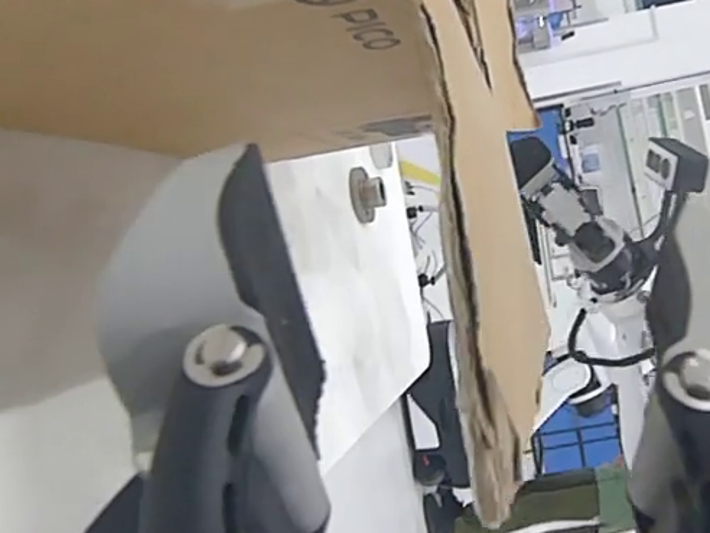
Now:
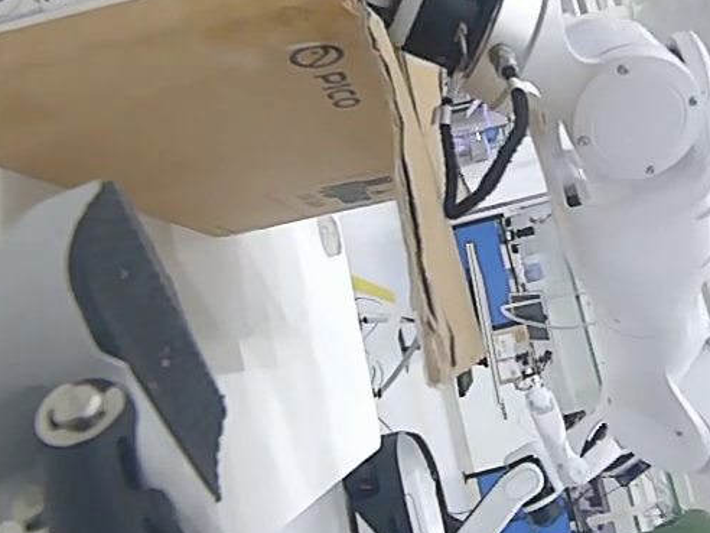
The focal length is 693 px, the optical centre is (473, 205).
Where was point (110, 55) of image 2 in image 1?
out of view
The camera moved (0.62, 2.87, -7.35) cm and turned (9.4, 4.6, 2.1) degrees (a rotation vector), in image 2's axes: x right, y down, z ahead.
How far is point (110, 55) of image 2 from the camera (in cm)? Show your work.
Same point in image 1: out of view, so can't triangulate
Estimated depth ≈ 21.1 cm
